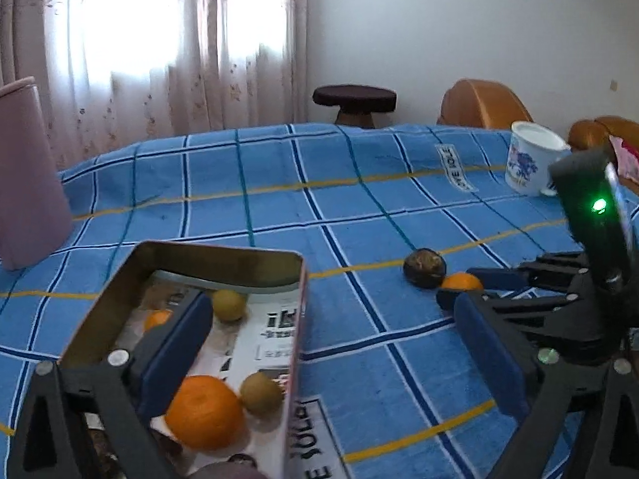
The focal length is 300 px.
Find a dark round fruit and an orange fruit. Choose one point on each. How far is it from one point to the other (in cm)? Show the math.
Dark round fruit: at (425, 266), depth ≈ 25.1 cm
Orange fruit: at (460, 281), depth ≈ 21.9 cm
Difference in the image plane ≈ 2.2 cm
Depth difference = 25.1 − 21.9 = 3.2 cm
Straight-line distance = √(difference in the image plane² + depth difference²) = √(2.2² + 3.2²) = 3.9 cm
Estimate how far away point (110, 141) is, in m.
0.891
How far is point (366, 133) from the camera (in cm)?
43.9
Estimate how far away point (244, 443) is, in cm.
13.2
